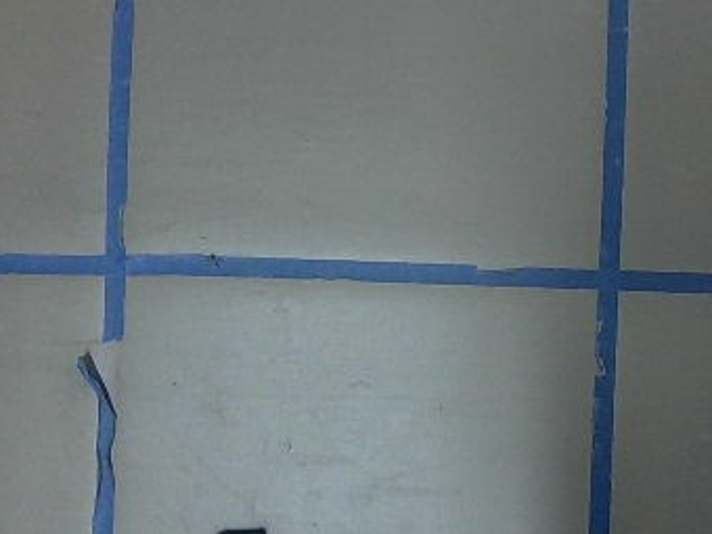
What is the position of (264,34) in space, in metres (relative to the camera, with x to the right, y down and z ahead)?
(-0.044, -0.114, 0.478)

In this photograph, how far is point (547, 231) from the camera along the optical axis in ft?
1.516

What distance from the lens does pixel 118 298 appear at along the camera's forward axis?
49.7cm

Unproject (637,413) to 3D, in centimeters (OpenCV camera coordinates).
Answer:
(13.6, 7.1, 46.1)

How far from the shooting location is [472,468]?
1.558ft

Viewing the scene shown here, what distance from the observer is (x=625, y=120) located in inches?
17.83

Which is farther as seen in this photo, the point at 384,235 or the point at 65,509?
the point at 65,509

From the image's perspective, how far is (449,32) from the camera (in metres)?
0.464

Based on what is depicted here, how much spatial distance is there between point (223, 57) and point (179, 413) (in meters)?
0.176

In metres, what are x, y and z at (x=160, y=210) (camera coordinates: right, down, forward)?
(-0.095, -0.028, 0.491)

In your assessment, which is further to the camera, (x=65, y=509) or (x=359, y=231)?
(x=65, y=509)

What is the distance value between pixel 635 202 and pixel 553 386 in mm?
98

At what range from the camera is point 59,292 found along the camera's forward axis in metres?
0.501

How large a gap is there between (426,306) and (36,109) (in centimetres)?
21.5

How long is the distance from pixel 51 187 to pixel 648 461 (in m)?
0.321

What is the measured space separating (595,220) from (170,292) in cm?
21.1

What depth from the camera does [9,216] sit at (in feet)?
1.651

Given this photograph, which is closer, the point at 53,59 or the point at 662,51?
the point at 662,51

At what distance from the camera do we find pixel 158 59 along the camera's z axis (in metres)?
0.487

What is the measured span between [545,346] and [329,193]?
129mm

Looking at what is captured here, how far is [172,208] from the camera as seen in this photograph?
49.0 centimetres
